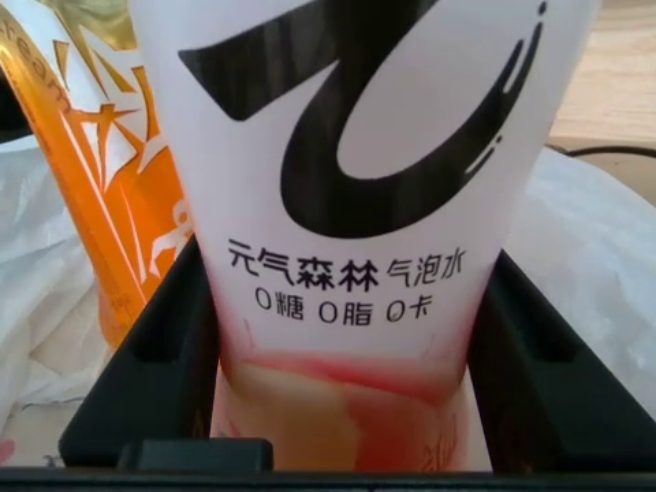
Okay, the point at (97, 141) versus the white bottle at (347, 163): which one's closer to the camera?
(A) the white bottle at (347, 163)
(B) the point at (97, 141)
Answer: A
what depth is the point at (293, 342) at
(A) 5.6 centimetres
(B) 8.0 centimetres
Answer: B
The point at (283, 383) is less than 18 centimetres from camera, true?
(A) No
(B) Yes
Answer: B
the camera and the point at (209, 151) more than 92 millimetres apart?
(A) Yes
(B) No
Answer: B
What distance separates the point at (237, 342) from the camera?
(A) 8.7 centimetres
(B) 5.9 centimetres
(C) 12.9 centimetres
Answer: A
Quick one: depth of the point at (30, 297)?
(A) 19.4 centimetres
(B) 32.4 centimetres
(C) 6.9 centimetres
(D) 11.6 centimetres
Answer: A
